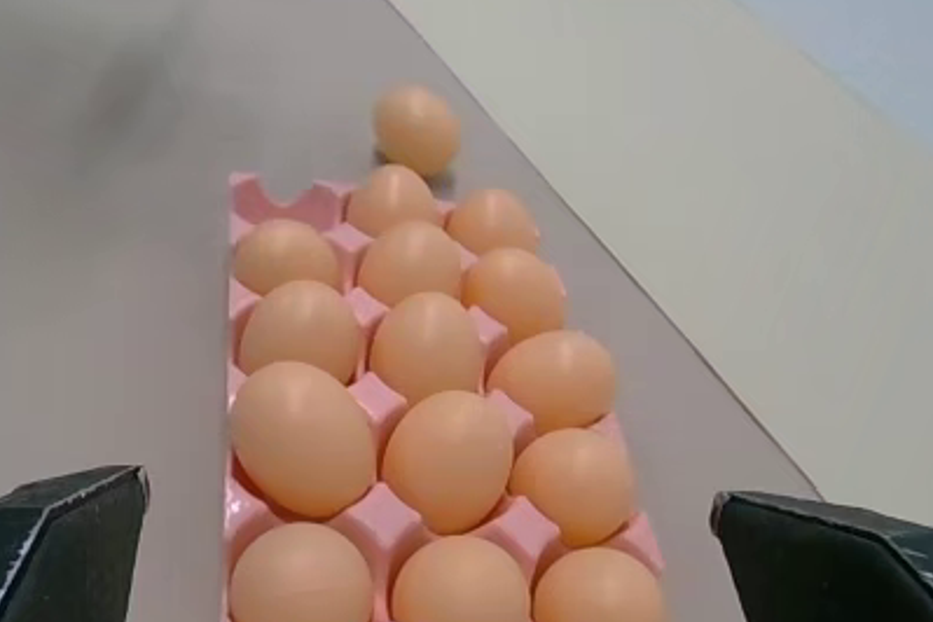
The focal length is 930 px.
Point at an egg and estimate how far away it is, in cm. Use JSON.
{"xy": [300, 433], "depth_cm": 26.7}
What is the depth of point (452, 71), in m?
0.574
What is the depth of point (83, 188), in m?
0.398
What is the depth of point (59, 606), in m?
0.074
